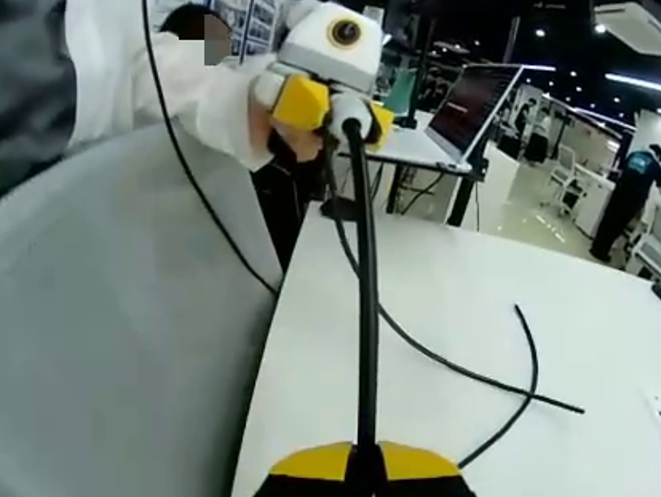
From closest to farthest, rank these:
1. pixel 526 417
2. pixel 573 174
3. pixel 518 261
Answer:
pixel 526 417
pixel 518 261
pixel 573 174

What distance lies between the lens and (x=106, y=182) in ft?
0.697

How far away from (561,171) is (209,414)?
4.629 meters

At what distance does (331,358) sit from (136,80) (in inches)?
13.82

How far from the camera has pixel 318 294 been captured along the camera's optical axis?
445mm

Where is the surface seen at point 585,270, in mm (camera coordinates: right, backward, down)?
(627, -661, 35)

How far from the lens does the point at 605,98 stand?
11.776 ft

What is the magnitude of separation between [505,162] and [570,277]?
1453mm

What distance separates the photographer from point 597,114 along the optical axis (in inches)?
149.29

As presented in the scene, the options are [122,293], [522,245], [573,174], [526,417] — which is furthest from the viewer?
[573,174]

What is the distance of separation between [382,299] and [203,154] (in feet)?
0.970

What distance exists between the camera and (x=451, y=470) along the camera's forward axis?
0.075 meters

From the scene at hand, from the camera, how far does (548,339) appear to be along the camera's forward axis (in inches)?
16.38

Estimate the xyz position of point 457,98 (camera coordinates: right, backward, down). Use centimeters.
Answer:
(29.9, -73.5, -38.3)

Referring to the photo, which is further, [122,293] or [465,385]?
[465,385]

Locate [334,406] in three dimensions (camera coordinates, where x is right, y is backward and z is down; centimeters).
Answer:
(0.1, -29.6, 15.0)

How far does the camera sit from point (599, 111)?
3753 mm

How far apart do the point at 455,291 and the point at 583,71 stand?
5579 mm

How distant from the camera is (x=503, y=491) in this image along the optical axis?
0.216 meters

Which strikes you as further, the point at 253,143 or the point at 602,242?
the point at 602,242

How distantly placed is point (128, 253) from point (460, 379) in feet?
1.176

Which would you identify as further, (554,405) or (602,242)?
(602,242)

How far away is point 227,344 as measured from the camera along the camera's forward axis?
335mm
